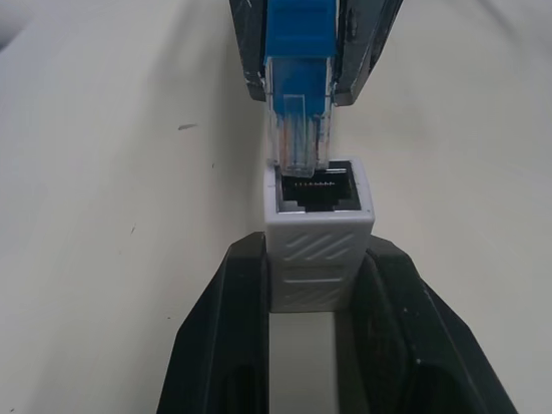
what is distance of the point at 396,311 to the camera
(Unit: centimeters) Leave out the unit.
6.5
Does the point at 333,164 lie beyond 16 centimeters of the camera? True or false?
false
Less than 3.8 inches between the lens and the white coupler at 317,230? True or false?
true
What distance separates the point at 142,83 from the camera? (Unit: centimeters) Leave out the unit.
16.4
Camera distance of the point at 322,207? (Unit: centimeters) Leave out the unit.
7.5
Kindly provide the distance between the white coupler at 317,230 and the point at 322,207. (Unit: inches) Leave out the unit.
0.2
